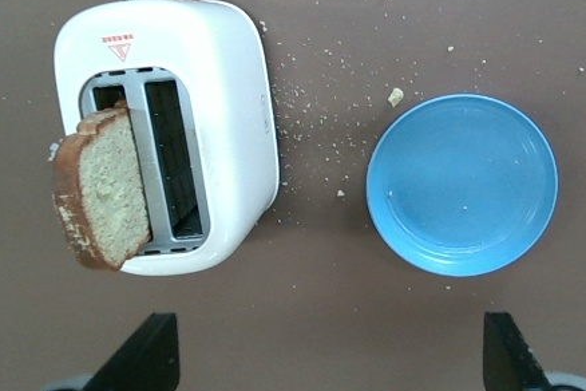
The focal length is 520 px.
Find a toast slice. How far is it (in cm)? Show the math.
Pixel: (101, 205)
Edge pixels: (84, 118), (112, 269)
Size in pixels = √((112 - 84)² + (269 - 118)²) = 154 px
Actual size ≈ 10.8 cm
Depth = focal length × actual size / size in pixels = 520 × 10.8 / 154 = 36.5 cm
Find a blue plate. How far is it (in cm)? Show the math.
Pixel: (463, 169)
Edge pixels: (367, 184), (557, 184)
Size in pixels = 557 - 367 = 190 px
Actual size ≈ 19.7 cm
Depth = focal length × actual size / size in pixels = 520 × 19.7 / 190 = 53.9 cm
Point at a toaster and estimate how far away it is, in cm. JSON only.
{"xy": [181, 55], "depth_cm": 38.5}
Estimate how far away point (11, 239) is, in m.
0.600
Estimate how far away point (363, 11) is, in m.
0.531
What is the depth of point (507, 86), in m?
0.541
